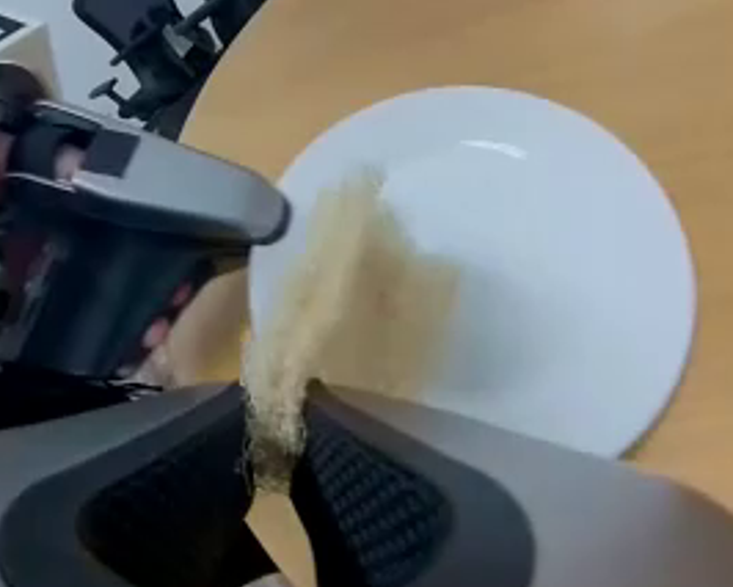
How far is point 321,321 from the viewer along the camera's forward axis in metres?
0.114

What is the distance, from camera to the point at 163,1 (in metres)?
1.383

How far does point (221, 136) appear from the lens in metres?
0.354

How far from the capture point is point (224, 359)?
21.9 cm

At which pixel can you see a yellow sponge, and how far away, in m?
[334, 285], 0.117 m

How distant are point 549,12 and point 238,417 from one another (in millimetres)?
272

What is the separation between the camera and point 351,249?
120 millimetres

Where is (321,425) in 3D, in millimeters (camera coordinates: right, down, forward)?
(-10, 32, 101)

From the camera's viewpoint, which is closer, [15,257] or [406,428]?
[406,428]

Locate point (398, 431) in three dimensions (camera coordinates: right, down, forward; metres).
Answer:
(0.007, 0.029, 0.091)

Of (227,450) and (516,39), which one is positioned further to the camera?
(516,39)

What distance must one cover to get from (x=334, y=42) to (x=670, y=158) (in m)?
0.298

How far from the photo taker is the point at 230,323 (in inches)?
9.06

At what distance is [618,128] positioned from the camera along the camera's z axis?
16.5cm

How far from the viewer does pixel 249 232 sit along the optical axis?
141 mm

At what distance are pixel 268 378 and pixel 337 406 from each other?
0.020 metres

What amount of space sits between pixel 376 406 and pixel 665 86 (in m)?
0.186

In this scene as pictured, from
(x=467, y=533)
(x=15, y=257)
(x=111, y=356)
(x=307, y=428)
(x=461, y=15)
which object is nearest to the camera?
(x=467, y=533)
